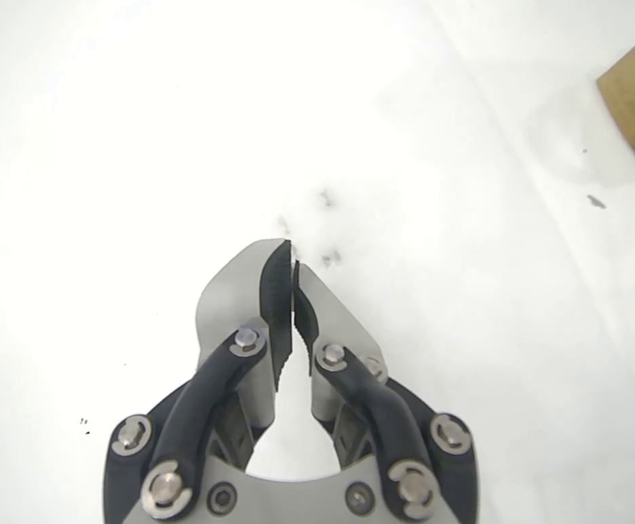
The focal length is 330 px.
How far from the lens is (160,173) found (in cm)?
17.0

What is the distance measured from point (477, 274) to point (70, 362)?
0.762ft

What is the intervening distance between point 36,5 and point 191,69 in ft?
0.462

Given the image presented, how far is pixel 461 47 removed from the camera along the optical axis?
0.453ft

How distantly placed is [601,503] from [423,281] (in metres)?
0.123

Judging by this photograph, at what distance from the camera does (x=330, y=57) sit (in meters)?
0.150

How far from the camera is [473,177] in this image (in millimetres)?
139

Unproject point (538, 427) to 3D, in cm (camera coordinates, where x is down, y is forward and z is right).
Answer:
(7.0, 13.5, 9.4)

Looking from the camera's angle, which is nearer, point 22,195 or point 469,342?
point 469,342

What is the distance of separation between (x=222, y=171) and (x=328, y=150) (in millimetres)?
55

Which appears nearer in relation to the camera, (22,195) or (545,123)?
(545,123)

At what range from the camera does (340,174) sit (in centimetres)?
15.0

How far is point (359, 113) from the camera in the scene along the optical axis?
148 mm

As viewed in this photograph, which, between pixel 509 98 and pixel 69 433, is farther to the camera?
pixel 69 433

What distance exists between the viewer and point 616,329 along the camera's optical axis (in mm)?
129

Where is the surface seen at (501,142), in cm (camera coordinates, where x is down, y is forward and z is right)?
(-5.0, 13.6, 7.6)

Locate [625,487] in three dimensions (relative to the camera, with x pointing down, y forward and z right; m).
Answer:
(0.095, 0.128, 0.131)

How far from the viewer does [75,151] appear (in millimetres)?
183

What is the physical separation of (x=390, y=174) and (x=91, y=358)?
0.197 m

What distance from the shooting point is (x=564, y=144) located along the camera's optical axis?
0.132 metres

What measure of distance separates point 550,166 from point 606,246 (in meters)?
0.039
